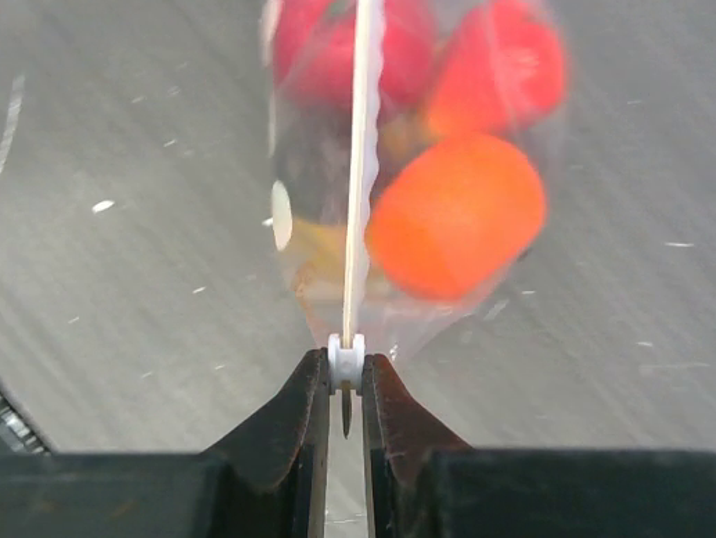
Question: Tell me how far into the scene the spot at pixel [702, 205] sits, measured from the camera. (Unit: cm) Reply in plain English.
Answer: The distance between the lens and the spot at pixel [702, 205] is 37.5 centimeters.

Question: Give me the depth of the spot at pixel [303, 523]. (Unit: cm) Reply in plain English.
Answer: The spot at pixel [303, 523] is at a depth of 7.0 centimeters.

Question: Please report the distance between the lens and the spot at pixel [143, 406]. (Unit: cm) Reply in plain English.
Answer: In camera coordinates, the spot at pixel [143, 406] has a depth of 32.8 centimeters.

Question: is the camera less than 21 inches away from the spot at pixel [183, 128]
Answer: yes

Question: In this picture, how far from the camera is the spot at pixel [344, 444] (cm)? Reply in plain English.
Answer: Measured from the camera, the spot at pixel [344, 444] is 33.6 centimeters away.

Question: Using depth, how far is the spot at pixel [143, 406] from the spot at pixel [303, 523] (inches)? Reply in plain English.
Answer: The real-world distance between the spot at pixel [143, 406] and the spot at pixel [303, 523] is approximately 11.4 inches.

